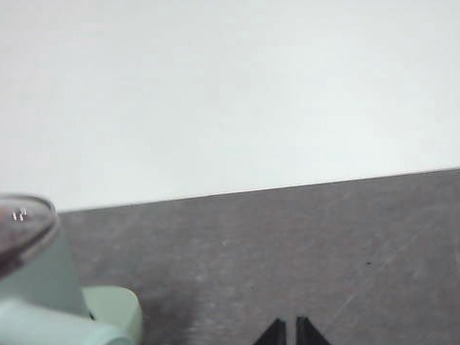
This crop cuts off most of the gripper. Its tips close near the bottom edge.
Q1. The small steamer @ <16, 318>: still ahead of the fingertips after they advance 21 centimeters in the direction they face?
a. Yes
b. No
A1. b

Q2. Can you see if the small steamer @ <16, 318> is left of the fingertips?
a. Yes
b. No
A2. a

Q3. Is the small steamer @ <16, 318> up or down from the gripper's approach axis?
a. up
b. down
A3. b

